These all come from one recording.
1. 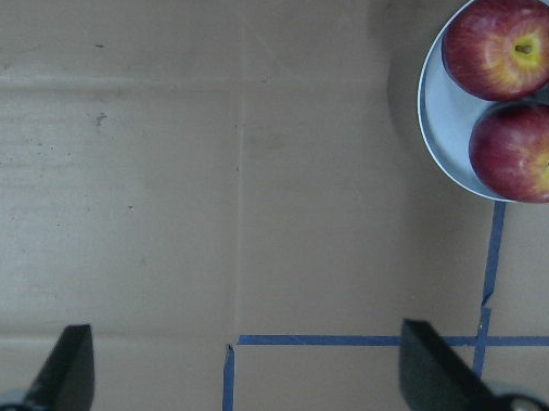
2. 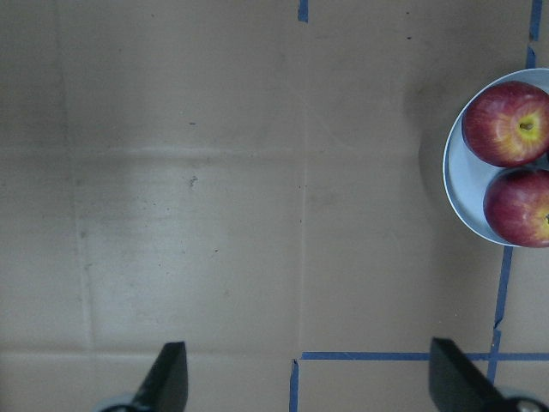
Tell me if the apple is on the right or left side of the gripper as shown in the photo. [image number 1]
Right.

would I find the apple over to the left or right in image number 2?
Right.

